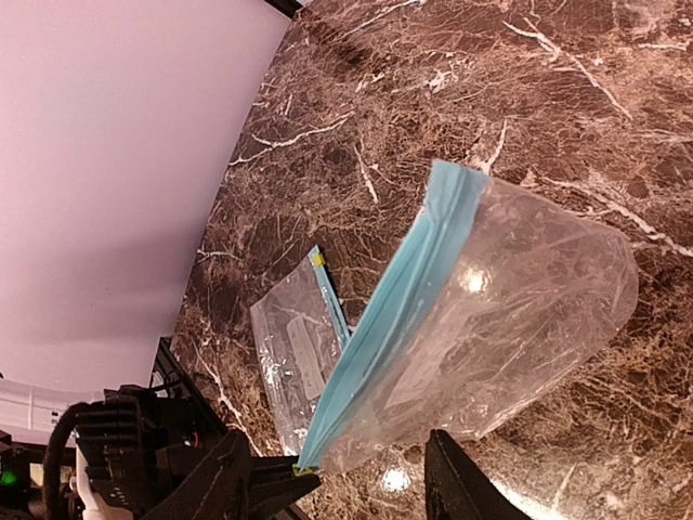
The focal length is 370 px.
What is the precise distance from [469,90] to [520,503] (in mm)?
343

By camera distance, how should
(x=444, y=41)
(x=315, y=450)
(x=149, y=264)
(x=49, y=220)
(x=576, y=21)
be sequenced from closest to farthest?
(x=315, y=450) < (x=576, y=21) < (x=444, y=41) < (x=49, y=220) < (x=149, y=264)

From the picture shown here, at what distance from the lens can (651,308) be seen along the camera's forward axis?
0.17m

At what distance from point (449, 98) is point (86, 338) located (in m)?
0.67

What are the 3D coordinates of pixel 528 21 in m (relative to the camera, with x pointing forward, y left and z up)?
(0.271, -0.184, 0.229)

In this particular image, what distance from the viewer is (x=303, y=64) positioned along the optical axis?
532 millimetres

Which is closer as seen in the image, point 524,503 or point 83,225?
point 524,503

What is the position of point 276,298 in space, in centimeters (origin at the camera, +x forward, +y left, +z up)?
(42.6, 6.9, -4.4)

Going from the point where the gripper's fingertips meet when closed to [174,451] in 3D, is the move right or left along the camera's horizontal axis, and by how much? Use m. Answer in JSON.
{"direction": "left", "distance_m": 0.088}

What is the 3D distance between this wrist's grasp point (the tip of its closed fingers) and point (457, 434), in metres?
0.18

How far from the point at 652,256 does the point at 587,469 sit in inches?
5.58

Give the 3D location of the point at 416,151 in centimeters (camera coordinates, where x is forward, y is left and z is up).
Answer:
(33.6, -7.6, 10.4)

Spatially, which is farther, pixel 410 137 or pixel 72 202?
pixel 72 202

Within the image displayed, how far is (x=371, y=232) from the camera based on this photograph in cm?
35.0

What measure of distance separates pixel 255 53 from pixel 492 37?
51.2 centimetres

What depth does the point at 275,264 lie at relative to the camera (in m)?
0.44

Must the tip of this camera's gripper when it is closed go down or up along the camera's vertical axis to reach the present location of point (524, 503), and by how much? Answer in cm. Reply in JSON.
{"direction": "down", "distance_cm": 11.3}

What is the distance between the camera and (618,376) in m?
0.18

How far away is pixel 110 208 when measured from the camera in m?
0.54

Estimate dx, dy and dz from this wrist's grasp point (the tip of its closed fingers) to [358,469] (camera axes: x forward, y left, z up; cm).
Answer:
(19.8, -1.9, -13.2)

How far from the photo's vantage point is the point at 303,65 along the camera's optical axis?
53.1 cm

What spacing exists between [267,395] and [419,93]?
361 millimetres

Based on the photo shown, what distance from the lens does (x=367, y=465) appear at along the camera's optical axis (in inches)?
11.27

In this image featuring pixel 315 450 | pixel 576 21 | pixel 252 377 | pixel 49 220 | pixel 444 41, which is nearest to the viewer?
pixel 315 450

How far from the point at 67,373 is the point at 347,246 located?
57.2 centimetres

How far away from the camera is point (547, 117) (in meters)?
0.25

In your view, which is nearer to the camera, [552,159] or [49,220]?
[552,159]
